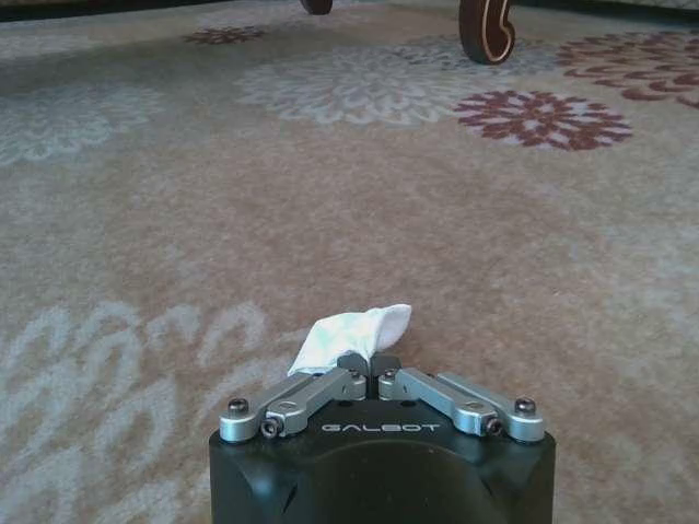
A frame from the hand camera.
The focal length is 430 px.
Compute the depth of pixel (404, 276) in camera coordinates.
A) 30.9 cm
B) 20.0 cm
A
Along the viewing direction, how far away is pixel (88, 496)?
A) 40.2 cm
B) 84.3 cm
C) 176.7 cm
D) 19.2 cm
D
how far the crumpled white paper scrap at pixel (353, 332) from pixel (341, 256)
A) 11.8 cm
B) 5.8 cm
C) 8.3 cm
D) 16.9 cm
A
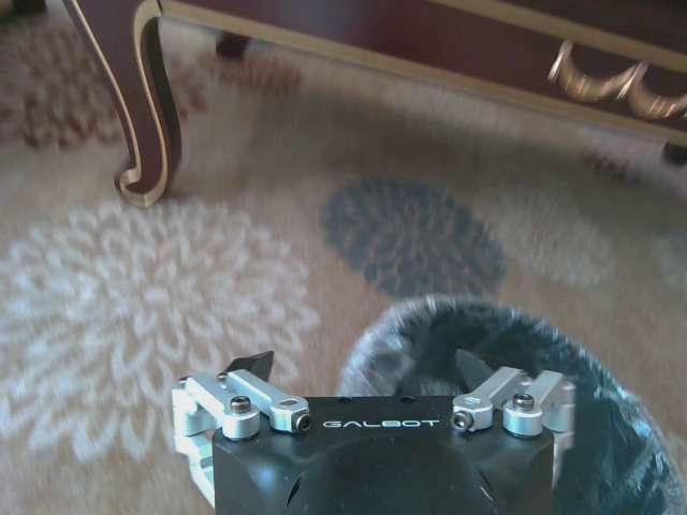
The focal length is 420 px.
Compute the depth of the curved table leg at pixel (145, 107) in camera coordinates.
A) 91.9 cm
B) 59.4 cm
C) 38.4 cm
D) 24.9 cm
B
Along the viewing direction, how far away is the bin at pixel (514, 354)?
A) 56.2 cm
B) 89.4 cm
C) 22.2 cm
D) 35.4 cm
D
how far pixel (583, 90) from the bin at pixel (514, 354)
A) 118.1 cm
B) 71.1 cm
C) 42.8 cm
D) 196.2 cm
C
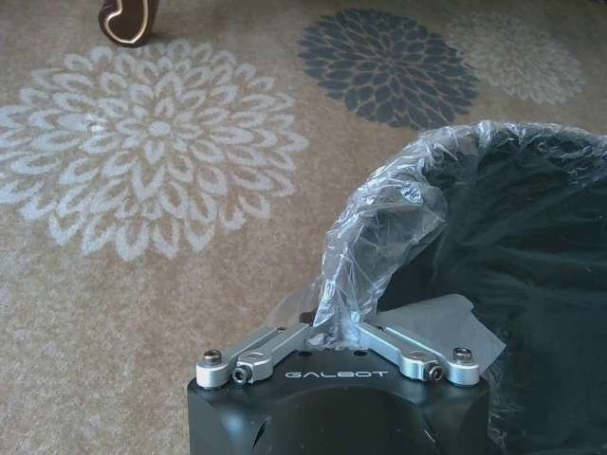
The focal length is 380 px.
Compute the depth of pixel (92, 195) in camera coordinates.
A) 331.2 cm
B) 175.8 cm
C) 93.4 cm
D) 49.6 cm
D
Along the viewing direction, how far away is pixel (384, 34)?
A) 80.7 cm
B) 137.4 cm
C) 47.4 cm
A
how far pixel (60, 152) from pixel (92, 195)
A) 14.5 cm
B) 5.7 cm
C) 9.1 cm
C
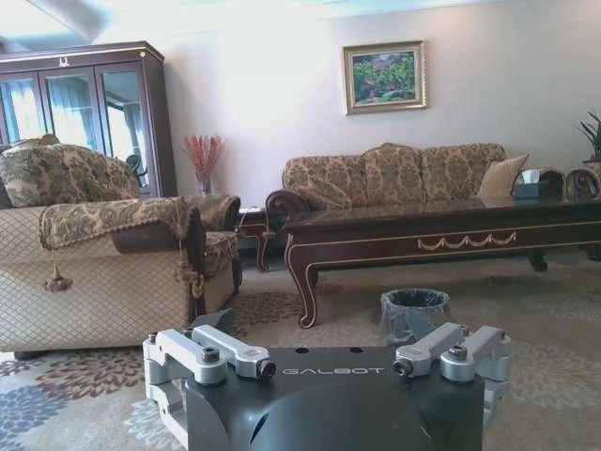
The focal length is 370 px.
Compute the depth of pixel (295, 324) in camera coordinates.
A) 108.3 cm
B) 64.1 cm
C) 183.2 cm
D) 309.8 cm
C
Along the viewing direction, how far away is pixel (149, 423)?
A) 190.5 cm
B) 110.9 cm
B
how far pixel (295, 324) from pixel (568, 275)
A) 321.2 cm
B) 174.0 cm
B
